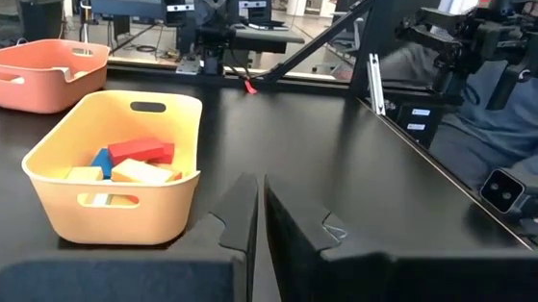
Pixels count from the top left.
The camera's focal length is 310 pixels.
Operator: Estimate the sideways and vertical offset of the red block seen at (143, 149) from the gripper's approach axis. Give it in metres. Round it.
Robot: left 0.12 metres, down 0.09 metres
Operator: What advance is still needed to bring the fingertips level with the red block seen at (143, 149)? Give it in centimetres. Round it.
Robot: approximately 24 centimetres
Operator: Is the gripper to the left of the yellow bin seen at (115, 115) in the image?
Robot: nope
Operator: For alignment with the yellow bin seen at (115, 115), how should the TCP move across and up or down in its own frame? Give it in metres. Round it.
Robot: left 0.16 metres, down 0.06 metres
